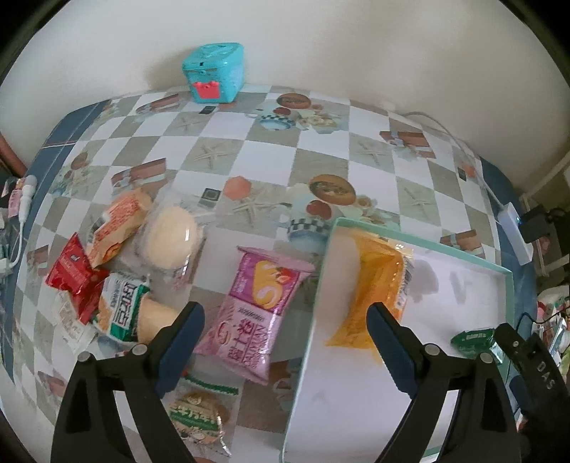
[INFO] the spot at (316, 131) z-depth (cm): 26.8
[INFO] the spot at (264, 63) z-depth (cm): 26.9
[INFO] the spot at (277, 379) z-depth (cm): 16.5
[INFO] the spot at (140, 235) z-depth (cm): 16.5
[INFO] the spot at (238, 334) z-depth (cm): 14.6
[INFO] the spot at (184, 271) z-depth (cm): 19.3
